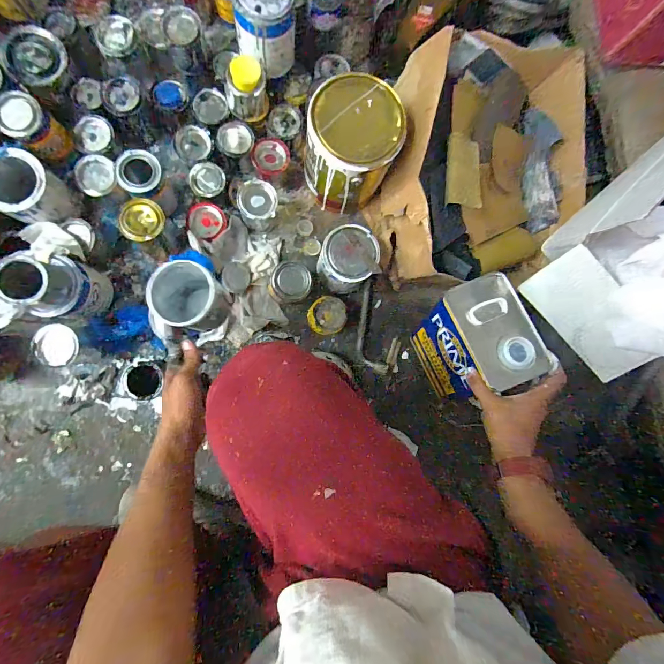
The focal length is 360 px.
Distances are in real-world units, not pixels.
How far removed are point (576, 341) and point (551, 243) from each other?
0.176 metres

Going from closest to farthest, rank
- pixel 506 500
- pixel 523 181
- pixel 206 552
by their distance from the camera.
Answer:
pixel 206 552
pixel 506 500
pixel 523 181

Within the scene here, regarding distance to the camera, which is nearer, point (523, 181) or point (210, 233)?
point (210, 233)

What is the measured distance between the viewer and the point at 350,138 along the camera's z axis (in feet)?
1.944

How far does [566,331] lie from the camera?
604 millimetres

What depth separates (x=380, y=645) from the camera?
0.238 m

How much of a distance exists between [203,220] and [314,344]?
0.330m

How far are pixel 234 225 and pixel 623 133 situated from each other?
2.435 ft

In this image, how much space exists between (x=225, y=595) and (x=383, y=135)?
0.653 meters

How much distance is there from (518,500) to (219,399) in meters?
0.395

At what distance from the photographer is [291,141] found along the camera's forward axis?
73.5cm

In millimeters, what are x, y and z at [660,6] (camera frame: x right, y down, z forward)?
(477, -473, 530)

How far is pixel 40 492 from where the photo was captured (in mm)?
695

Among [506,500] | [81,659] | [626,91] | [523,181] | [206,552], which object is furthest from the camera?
[523,181]

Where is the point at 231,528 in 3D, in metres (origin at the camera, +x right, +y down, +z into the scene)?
(-0.109, 0.214, 0.398)

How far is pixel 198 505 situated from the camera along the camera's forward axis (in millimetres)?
396

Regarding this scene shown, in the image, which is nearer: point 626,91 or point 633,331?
point 633,331

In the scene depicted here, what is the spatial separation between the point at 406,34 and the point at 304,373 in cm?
65.9

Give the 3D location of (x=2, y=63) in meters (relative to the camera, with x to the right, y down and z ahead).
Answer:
(-0.549, -0.447, 0.607)

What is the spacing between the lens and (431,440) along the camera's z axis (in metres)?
0.740

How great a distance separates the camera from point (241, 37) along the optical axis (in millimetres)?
640

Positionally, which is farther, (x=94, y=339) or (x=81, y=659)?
(x=94, y=339)

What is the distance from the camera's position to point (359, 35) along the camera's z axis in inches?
27.92
